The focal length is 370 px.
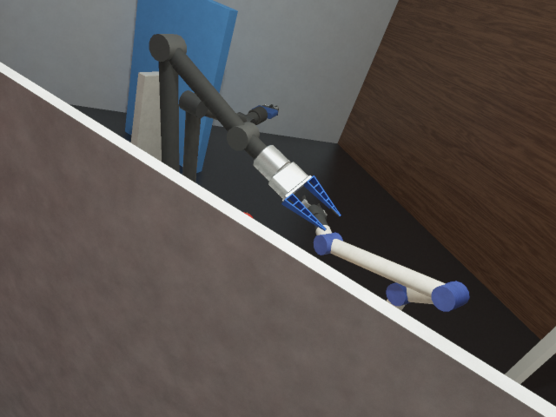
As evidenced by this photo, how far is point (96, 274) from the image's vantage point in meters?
0.593

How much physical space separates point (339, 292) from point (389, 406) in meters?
0.138

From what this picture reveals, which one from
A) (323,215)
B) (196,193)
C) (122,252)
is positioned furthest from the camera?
(323,215)

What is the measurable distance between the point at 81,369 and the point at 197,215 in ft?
1.783

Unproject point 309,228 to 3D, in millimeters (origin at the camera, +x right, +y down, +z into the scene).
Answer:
(253, 156, 2924)

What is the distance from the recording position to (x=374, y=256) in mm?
1134

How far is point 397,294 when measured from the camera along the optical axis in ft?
3.632

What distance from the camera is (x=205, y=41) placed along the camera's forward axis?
2.584 metres

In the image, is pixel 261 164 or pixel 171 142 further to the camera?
pixel 171 142

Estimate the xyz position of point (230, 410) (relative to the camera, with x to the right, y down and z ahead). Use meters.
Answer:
(-0.069, 0.296, 0.537)

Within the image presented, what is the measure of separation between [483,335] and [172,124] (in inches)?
98.61

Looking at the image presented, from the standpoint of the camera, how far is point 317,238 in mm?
1236

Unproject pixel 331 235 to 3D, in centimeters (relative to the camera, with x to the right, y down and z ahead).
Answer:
(18.0, 9.2, 123.2)

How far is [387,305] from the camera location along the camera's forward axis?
1.211 ft

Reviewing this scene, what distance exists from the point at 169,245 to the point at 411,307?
2354 millimetres

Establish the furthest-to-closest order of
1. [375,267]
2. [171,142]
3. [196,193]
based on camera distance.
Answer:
1. [375,267]
2. [171,142]
3. [196,193]

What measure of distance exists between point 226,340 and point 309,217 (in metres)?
0.427

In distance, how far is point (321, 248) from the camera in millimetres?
1225

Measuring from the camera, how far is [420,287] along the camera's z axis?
1034 mm

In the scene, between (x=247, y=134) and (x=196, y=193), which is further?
(x=247, y=134)

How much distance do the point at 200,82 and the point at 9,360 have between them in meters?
0.870

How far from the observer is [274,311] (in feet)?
1.399
